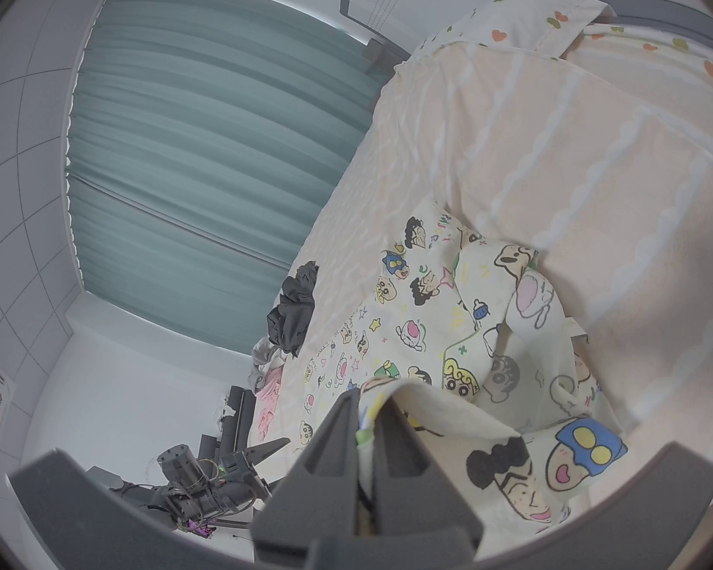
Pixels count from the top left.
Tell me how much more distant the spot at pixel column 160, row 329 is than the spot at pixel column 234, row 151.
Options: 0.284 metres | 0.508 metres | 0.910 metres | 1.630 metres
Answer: 0.910 metres
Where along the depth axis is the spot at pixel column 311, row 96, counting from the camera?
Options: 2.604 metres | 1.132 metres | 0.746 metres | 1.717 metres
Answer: 1.132 metres
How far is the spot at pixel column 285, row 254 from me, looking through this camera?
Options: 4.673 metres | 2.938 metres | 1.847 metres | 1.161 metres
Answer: 1.847 metres
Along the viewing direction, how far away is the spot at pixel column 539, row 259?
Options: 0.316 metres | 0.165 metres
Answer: 0.165 metres
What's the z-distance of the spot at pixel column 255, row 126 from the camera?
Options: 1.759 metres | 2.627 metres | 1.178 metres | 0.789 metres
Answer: 1.178 metres
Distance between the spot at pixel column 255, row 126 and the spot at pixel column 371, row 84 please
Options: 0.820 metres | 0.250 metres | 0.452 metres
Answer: 0.820 metres
